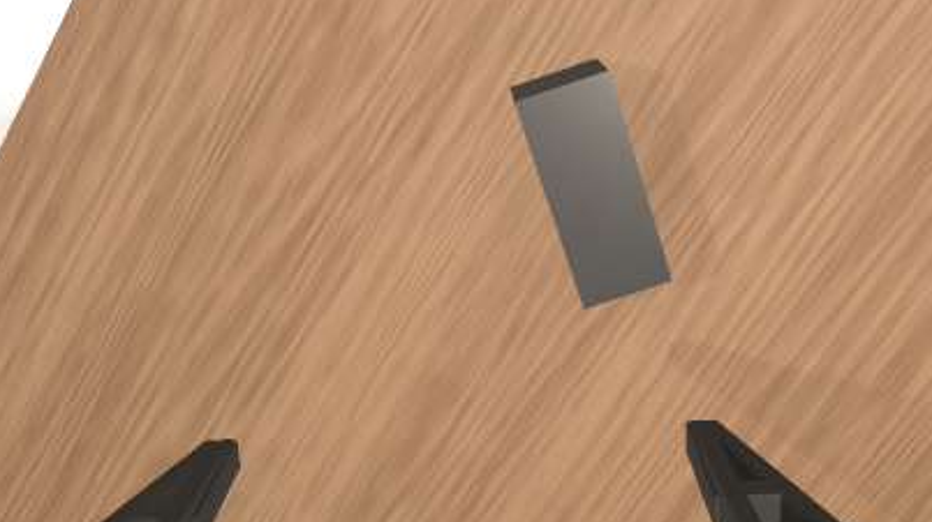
**In the camera's picture, would you move the gripper up or down to point at the block seen at (x=590, y=181)?**
up

**Left or right of the claw is the block seen at (x=590, y=181)?**
right

**Looking at the gripper, is the point at (x=653, y=245) off to its left or its right?**
right

**Please estimate how far the block seen at (x=590, y=181) lies ahead of the gripper tips along its pointing axis. I need it in m.**
0.097

**wrist camera vertical offset from the gripper's centerline to the point at (x=653, y=245)
I need it in m.**
up 0.001

